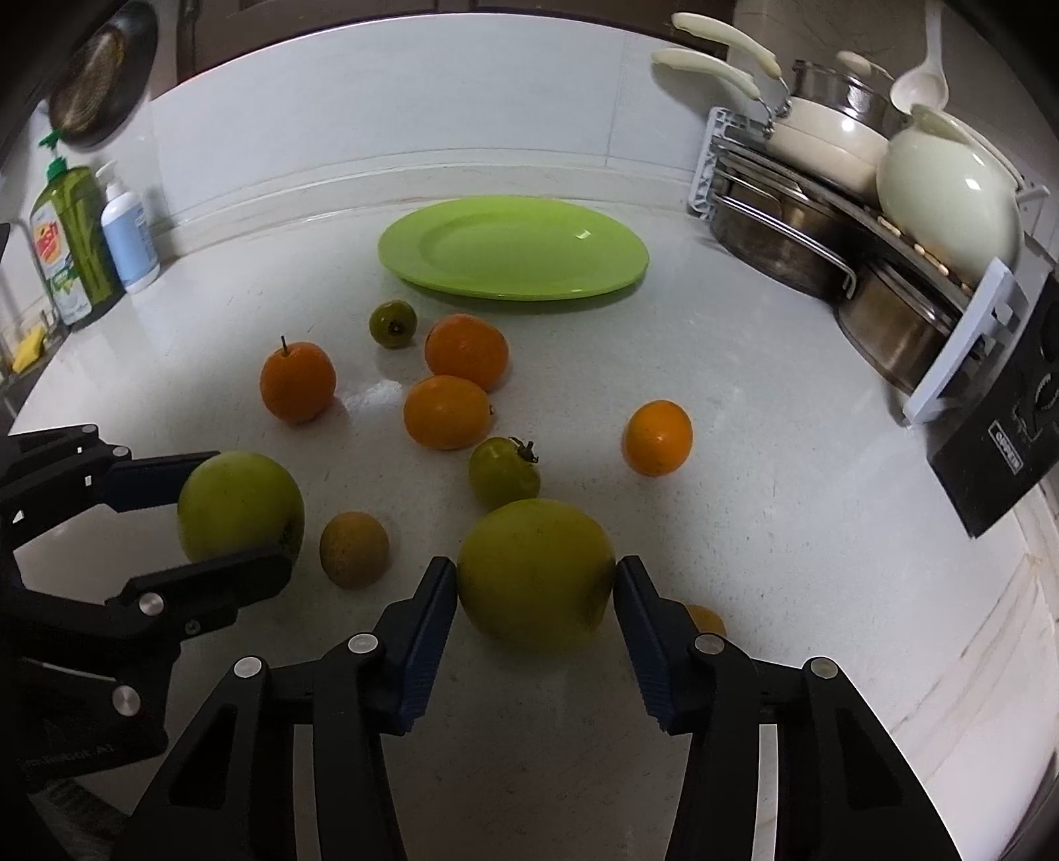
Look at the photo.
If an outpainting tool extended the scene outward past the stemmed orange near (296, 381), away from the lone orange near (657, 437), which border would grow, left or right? Left.
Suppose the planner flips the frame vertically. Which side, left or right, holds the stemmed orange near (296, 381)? Left.
